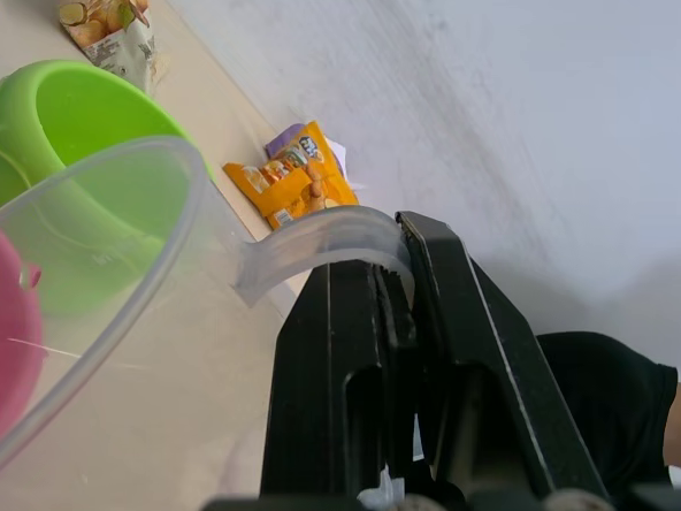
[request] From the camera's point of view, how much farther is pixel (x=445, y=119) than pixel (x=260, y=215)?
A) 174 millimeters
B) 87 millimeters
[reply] A) 174 millimeters
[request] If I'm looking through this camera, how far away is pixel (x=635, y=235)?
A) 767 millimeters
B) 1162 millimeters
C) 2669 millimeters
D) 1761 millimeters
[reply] A) 767 millimeters
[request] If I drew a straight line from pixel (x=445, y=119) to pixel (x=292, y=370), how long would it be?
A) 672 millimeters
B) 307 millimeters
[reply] A) 672 millimeters
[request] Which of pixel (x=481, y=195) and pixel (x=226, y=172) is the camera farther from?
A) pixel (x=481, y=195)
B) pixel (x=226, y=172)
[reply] A) pixel (x=481, y=195)
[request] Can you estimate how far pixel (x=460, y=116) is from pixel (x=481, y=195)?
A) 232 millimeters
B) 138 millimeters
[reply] B) 138 millimeters
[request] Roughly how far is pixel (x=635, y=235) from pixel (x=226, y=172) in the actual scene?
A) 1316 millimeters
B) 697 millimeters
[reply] B) 697 millimeters
